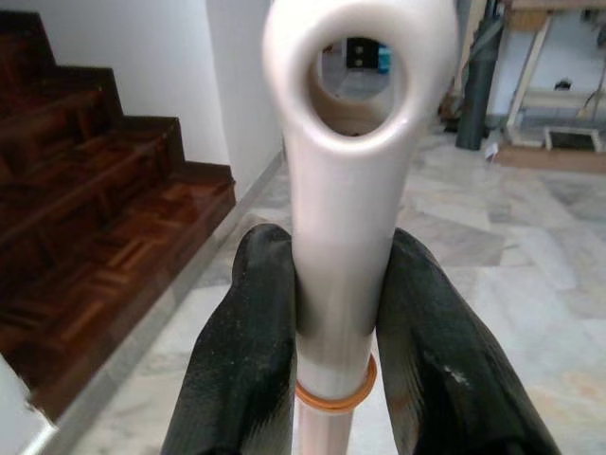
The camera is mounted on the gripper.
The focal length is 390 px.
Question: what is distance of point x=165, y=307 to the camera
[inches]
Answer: The camera sees point x=165, y=307 at a depth of 38.7 in.

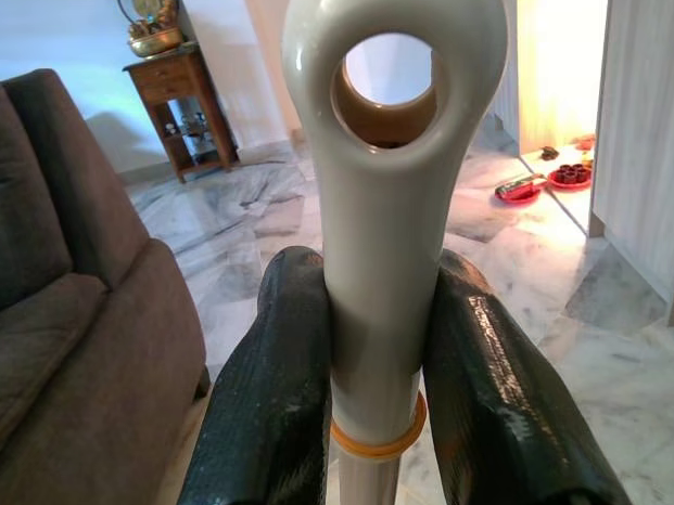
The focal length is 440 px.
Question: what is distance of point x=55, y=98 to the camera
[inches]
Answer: The camera sees point x=55, y=98 at a depth of 30.6 in.

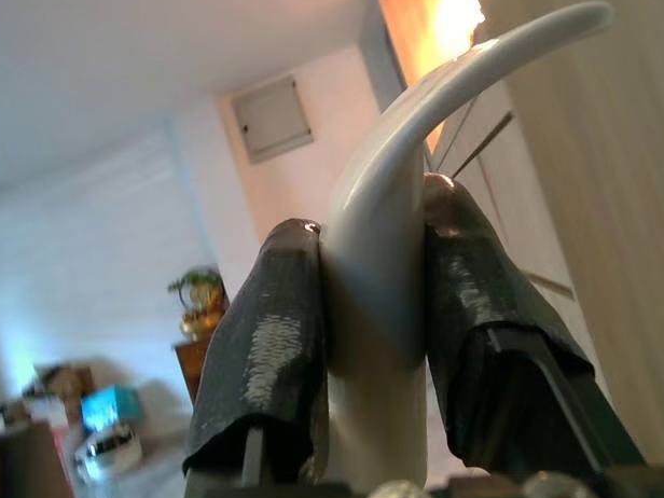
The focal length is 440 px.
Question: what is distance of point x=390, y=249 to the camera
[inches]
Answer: The camera sees point x=390, y=249 at a depth of 2.8 in.

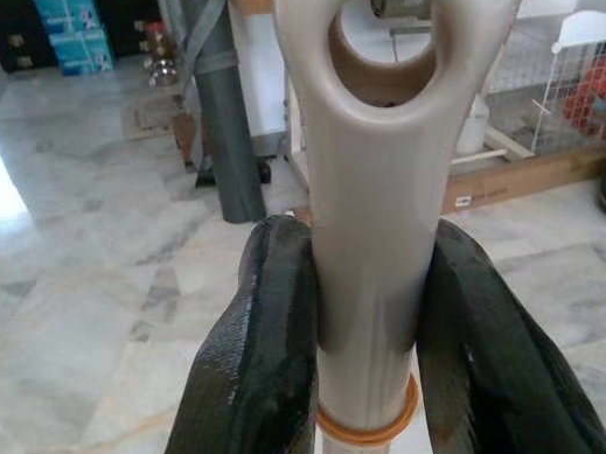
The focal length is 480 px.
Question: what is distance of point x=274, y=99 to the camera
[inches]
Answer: The camera sees point x=274, y=99 at a depth of 60.8 in.

